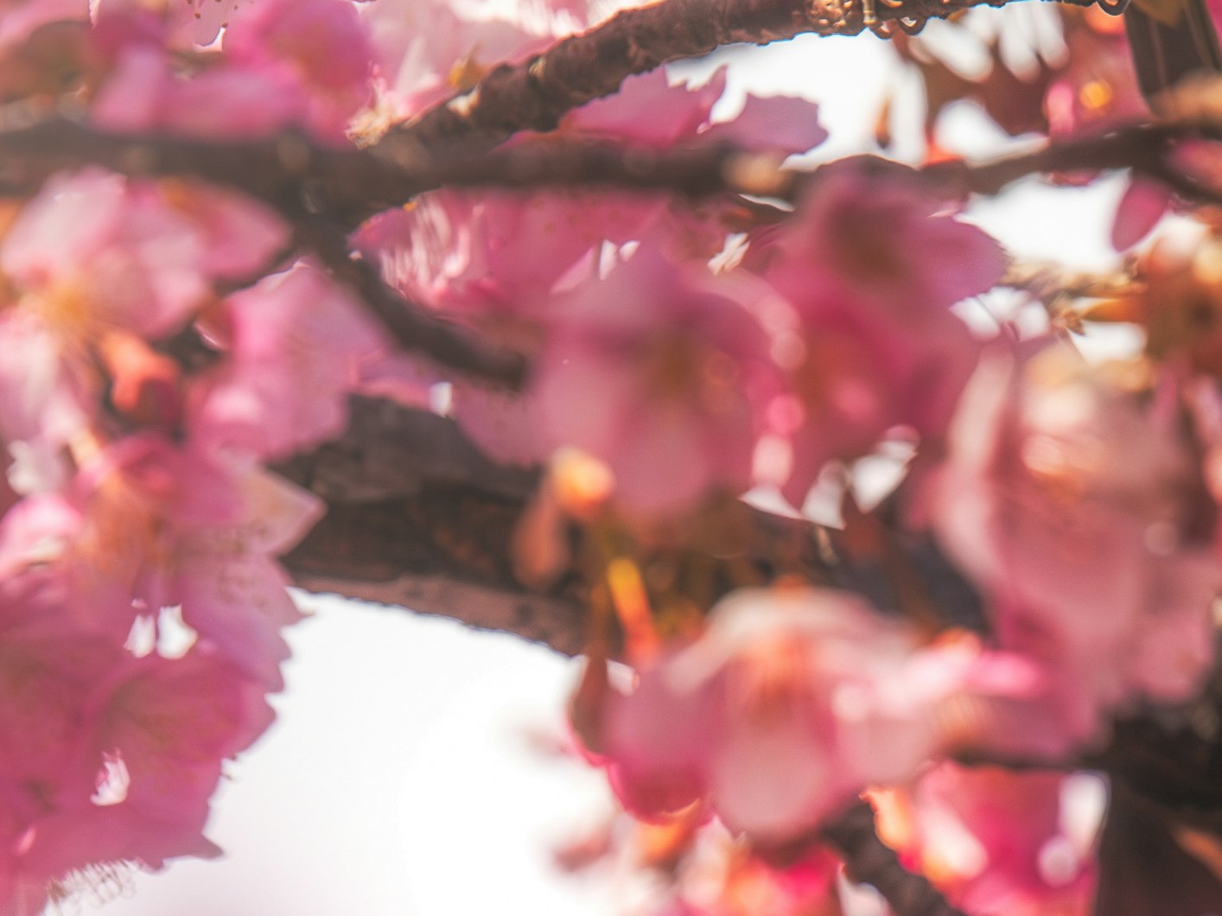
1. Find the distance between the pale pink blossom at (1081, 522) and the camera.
0.303 m
